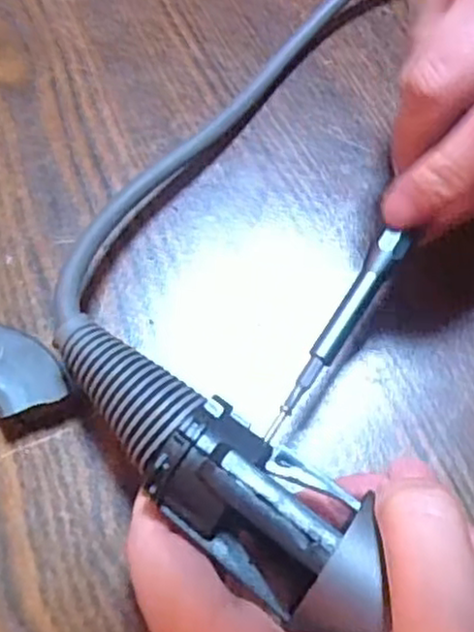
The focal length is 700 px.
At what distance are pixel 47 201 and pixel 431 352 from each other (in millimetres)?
137

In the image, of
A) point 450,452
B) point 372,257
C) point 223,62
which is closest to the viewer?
point 372,257

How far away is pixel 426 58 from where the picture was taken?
0.185 metres

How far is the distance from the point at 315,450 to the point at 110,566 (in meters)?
0.064

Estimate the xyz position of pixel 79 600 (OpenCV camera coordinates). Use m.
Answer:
(-0.041, 0.072, 0.197)

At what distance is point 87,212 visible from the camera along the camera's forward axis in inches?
9.40

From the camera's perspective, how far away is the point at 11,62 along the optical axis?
259mm

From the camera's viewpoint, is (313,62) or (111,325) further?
(313,62)

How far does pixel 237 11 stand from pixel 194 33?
2.3 centimetres

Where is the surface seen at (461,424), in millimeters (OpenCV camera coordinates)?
(67, 31, 217)

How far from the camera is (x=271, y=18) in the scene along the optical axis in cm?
27.5

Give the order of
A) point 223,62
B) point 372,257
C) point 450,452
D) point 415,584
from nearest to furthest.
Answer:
point 415,584 < point 372,257 < point 450,452 < point 223,62

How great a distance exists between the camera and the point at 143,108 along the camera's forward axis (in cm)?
25.6

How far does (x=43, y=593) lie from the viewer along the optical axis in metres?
0.197

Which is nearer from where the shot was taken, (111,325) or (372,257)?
(372,257)

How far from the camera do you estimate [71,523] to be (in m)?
0.204

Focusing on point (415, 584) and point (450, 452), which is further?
point (450, 452)

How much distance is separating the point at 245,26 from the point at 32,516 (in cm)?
19.4

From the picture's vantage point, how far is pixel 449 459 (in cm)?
21.5

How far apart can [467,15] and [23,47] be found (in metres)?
0.169

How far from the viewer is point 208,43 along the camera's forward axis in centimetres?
26.8

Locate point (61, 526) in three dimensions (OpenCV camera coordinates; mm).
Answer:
(-48, 56, 204)
